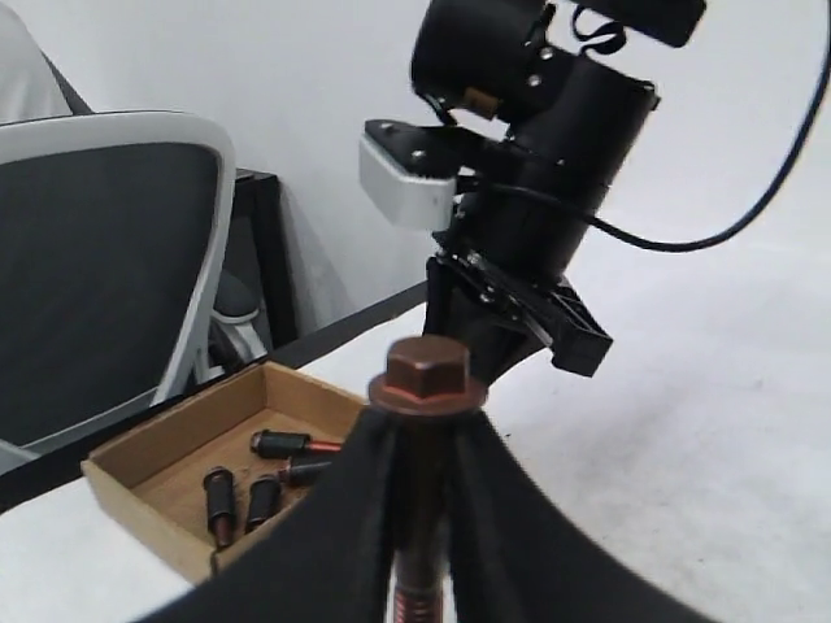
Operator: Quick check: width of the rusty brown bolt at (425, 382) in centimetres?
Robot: Around 1.6 centimeters
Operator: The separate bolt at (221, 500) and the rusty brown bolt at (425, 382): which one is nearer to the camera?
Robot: The rusty brown bolt
